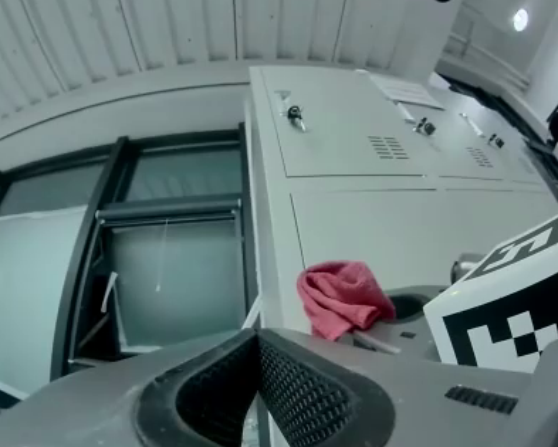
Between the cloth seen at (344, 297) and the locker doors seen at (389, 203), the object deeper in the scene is the locker doors.
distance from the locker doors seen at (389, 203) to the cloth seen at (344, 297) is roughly 8.3 inches
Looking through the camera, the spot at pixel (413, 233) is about 11.2 inches away.
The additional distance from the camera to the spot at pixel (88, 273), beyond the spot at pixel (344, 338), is 27.2 inches.
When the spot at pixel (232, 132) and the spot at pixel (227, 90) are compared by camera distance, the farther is the spot at pixel (232, 132).
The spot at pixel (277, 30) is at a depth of 46.2 inches.
